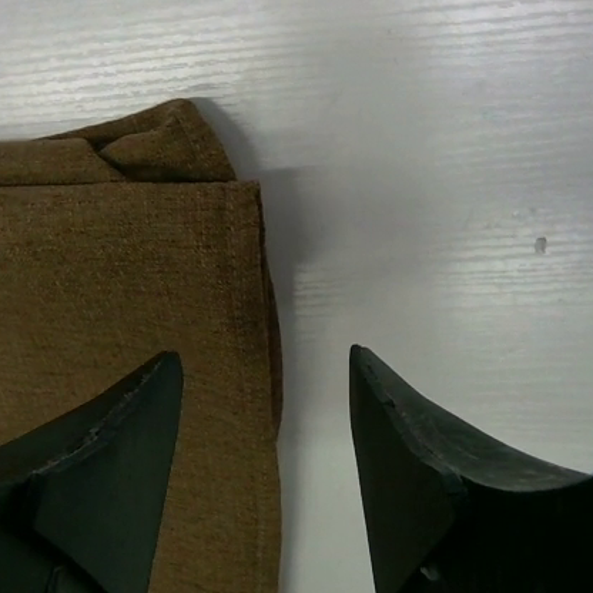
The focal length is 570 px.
What's the spacing between the jaw tips and the napkin seen at [10, 285], in cm? Just the number.
11.1

